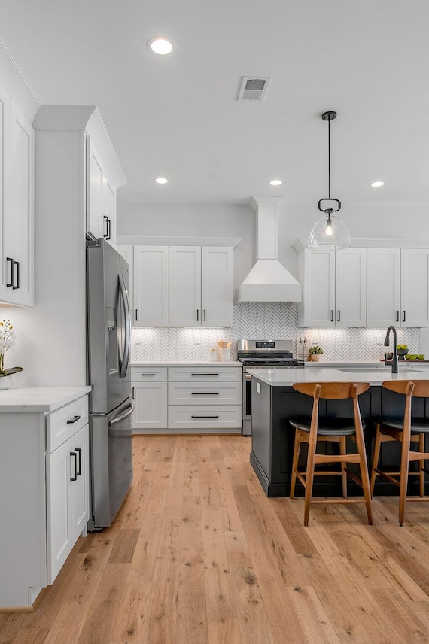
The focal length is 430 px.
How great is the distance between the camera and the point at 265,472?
3.34m

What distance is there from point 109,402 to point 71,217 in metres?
1.16

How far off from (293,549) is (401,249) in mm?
4517

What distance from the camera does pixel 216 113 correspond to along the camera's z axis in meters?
3.52

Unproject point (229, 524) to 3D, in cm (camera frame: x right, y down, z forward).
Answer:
(9, 130, 268)

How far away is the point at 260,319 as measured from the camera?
5882mm

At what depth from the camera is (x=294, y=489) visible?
10.2ft

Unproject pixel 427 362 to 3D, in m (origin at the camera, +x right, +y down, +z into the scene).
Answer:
(2.69, 0.51, 5.45)

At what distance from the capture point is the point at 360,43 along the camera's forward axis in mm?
2699

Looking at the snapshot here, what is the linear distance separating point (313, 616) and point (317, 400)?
1253 mm

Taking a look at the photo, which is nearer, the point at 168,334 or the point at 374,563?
the point at 374,563

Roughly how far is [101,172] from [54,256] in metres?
0.89

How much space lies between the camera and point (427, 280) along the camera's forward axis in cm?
575

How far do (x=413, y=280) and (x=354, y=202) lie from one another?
131cm

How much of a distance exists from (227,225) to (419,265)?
260cm

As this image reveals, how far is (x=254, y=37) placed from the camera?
8.60 feet

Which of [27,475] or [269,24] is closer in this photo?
[27,475]

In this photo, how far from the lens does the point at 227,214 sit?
19.3ft

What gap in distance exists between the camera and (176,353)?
227 inches

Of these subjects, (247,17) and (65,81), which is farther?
(65,81)

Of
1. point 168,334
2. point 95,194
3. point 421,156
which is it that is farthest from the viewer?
point 168,334

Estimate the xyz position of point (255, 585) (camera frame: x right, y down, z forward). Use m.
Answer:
(0.20, 1.27, 2.01)

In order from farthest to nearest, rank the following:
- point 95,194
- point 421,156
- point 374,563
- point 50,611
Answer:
point 421,156 > point 95,194 > point 374,563 > point 50,611
